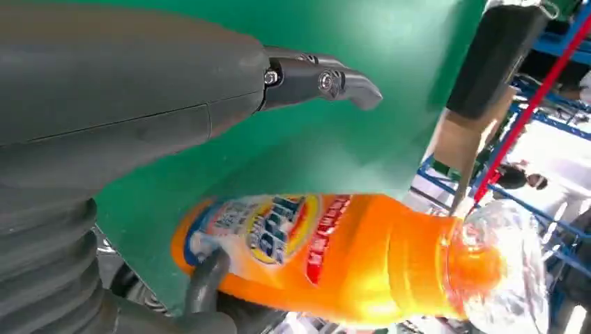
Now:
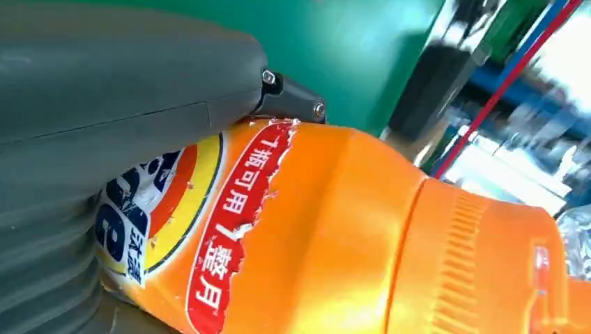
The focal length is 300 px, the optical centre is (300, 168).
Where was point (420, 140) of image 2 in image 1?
[484, 116]
